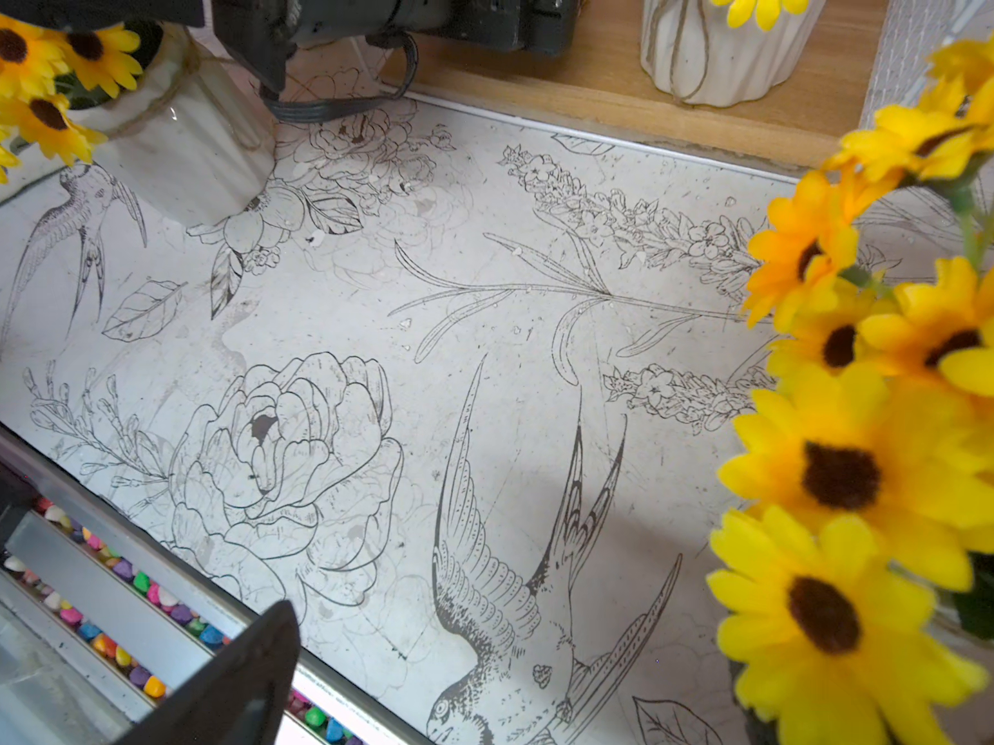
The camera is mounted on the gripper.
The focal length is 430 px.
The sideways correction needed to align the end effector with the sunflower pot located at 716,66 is 10.6 centimeters to the right.
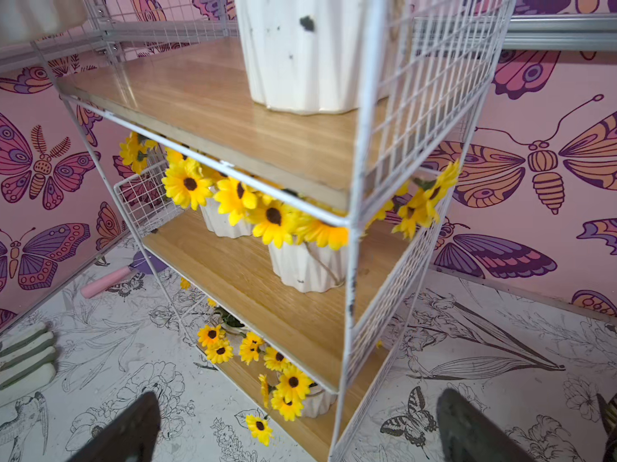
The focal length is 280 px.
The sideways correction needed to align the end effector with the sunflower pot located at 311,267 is 1.1 centimeters to the right.
